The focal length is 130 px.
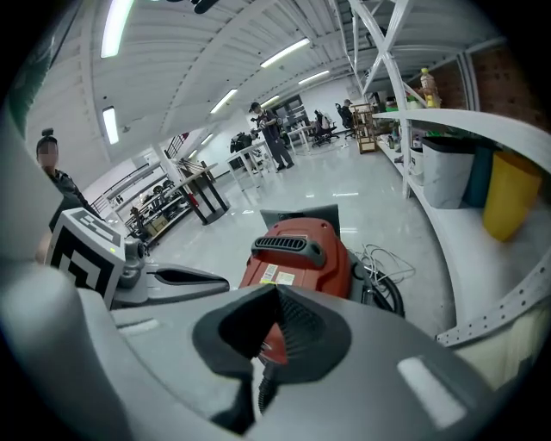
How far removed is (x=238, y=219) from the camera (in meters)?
1.630

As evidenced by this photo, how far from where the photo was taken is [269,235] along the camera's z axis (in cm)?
30.3

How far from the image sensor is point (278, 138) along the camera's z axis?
101.14 inches

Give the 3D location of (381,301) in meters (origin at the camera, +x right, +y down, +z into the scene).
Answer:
(0.381, 0.296, 0.347)

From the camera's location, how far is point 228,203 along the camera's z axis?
96.42 inches

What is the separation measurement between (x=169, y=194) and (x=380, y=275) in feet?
7.568

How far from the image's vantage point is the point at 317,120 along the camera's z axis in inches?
138.61

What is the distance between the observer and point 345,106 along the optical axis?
9.760 feet

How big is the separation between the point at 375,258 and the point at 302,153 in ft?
12.979

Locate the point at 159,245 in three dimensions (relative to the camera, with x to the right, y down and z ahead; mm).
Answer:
(-2763, 605, 2433)

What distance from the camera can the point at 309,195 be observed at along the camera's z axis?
136.5cm

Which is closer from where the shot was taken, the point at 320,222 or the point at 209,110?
the point at 320,222

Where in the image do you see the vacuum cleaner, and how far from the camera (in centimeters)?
(302, 254), 18.9 centimeters

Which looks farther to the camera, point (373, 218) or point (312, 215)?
point (373, 218)

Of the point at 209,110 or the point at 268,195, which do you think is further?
the point at 209,110

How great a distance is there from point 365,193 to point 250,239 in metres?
1.097

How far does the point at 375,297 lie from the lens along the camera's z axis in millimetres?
375

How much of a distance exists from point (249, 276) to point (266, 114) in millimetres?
3136
